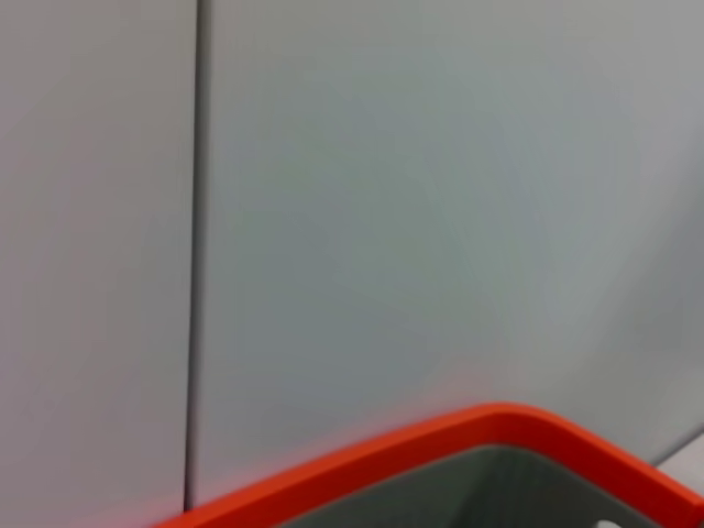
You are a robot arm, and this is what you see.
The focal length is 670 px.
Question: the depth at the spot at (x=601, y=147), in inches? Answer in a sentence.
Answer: The spot at (x=601, y=147) has a depth from the camera of 15.5 inches.

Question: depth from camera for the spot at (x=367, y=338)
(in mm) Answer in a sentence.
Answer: From the lens, the spot at (x=367, y=338) is about 331 millimeters away.

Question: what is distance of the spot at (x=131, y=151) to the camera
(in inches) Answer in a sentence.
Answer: Looking through the camera, the spot at (x=131, y=151) is about 8.7 inches away.

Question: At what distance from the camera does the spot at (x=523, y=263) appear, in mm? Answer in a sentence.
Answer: From the viewpoint of this photo, the spot at (x=523, y=263) is 391 millimeters away.

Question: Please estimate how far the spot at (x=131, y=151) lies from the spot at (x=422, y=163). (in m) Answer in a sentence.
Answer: The 3D distance between the spot at (x=131, y=151) and the spot at (x=422, y=163) comes to 0.137 meters.

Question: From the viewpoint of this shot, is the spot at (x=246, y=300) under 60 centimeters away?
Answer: yes

